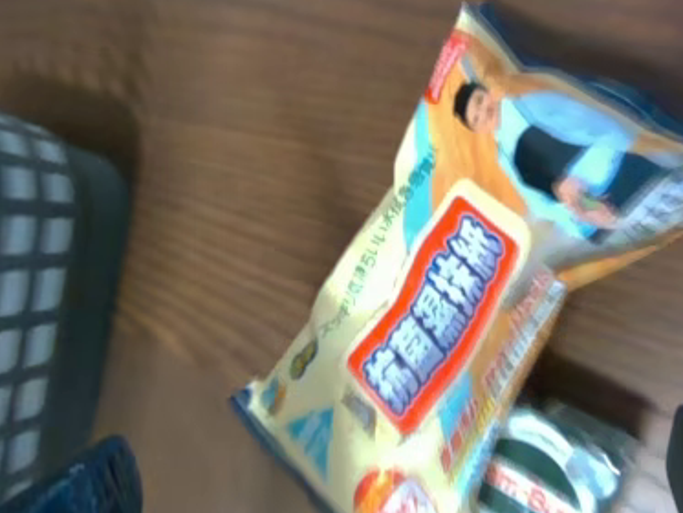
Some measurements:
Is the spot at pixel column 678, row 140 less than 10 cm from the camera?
nope
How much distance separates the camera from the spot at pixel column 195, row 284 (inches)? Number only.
14.7
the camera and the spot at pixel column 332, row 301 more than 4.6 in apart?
yep
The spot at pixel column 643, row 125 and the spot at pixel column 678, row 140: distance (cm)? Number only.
1.0
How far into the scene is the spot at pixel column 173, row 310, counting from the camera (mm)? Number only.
387
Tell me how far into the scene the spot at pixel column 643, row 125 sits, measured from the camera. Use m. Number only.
0.161
